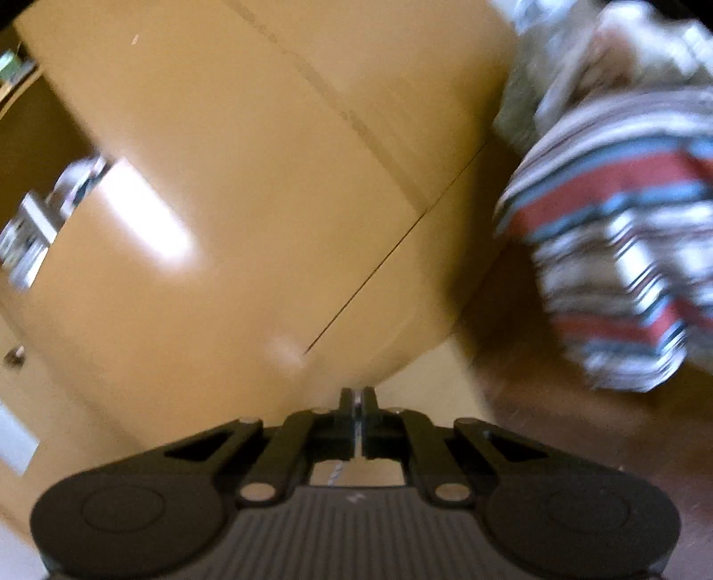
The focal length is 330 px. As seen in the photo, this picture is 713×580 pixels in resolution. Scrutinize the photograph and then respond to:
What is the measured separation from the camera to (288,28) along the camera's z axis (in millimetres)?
554

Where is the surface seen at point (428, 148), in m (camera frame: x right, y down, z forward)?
(0.175, -0.377, 0.724)

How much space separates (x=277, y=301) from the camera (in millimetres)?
586

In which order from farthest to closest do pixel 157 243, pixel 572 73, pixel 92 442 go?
pixel 92 442
pixel 157 243
pixel 572 73

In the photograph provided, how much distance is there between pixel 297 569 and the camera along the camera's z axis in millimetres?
34

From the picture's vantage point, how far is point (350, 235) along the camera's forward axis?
0.643 meters

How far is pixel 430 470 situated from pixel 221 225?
561mm

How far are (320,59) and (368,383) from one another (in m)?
0.726

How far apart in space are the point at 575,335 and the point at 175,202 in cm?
64.3

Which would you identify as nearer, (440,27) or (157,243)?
(157,243)

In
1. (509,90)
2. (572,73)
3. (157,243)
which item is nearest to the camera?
(572,73)

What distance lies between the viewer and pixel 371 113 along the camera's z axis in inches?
25.77

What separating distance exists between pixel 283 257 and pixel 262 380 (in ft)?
0.751

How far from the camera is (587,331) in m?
0.318

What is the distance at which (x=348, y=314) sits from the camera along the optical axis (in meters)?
0.646

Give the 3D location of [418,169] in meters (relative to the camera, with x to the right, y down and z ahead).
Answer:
(0.143, -0.313, 0.711)

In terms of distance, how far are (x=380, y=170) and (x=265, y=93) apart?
0.294m

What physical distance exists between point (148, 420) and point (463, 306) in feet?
2.477

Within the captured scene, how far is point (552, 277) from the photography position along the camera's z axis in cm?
33.4

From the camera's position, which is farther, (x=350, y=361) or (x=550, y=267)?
(x=350, y=361)

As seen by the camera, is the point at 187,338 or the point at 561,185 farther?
the point at 187,338

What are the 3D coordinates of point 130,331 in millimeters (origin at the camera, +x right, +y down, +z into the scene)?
(-400, 45, 490)

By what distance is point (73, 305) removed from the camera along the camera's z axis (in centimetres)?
44.5
